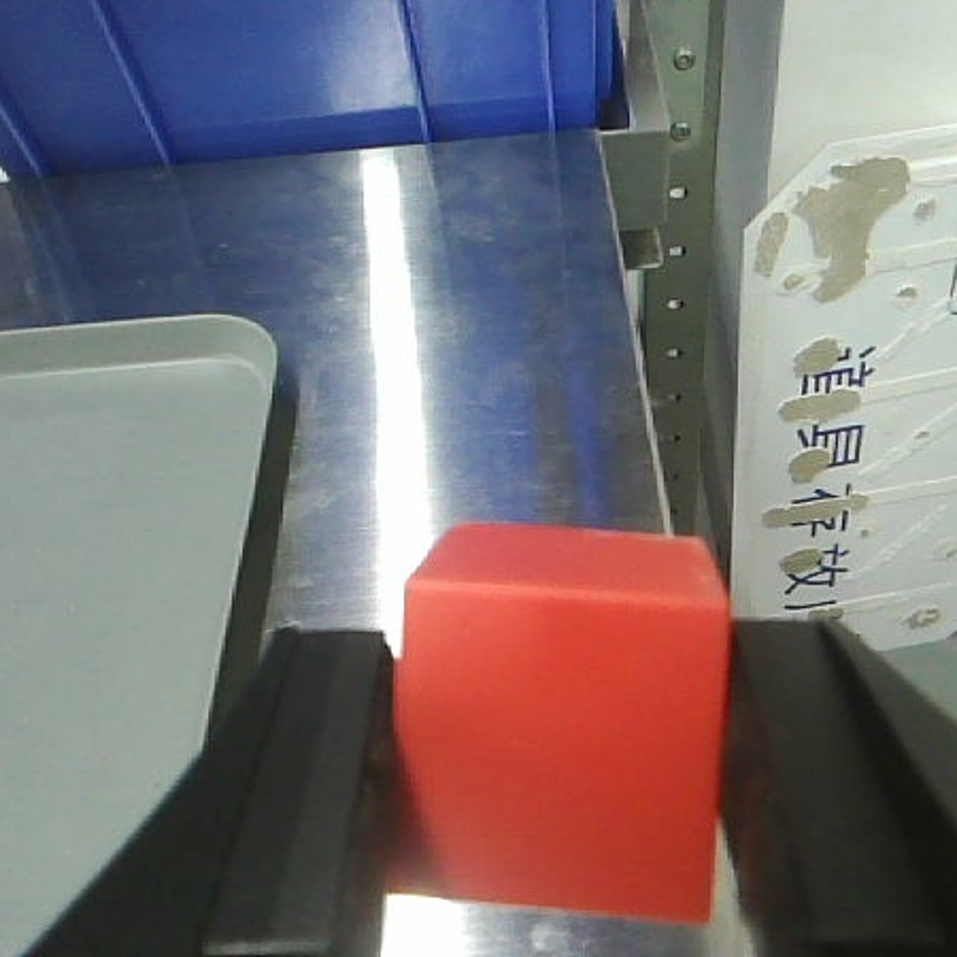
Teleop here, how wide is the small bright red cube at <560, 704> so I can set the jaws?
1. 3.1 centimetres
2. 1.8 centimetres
1
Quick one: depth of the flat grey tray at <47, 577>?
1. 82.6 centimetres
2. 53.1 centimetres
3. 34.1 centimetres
3
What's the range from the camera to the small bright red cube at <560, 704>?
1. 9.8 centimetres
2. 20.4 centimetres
1
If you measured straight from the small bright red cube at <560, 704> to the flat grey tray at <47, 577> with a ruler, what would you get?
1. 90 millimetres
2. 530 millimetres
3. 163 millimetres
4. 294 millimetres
4
